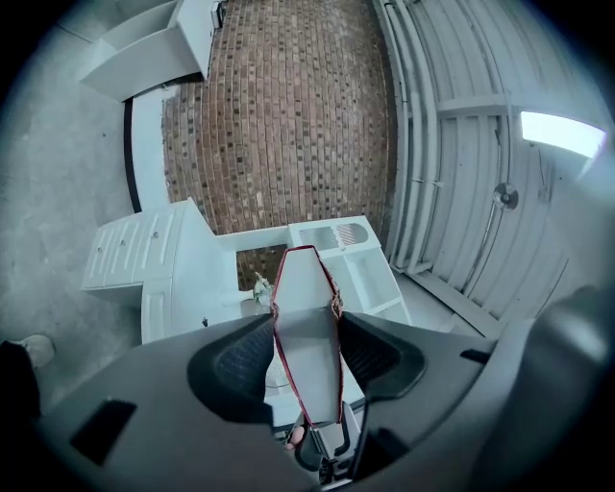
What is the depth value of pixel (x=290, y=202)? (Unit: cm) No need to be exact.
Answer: Roughly 125 cm
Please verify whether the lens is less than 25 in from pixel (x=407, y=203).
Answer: No
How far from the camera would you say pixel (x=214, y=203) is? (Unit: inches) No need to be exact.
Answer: Roughly 42 in
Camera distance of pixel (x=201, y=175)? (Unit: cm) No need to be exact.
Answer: Roughly 95 cm
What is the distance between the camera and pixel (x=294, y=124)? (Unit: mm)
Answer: Roughly 993 mm
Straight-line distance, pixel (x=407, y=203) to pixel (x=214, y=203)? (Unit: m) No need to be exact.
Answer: Roughly 1.90 m
